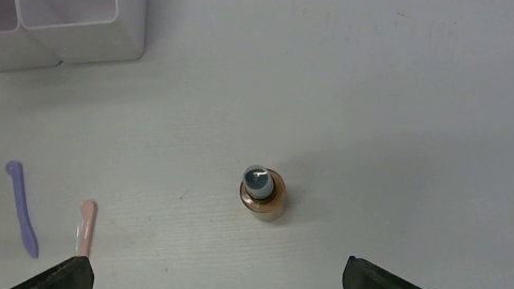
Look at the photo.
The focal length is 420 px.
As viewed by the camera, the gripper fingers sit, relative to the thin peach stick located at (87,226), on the right.
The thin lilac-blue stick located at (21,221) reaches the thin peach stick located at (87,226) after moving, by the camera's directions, 7.1 centimeters to the right, 0.5 centimeters down and 1.3 centimeters back.
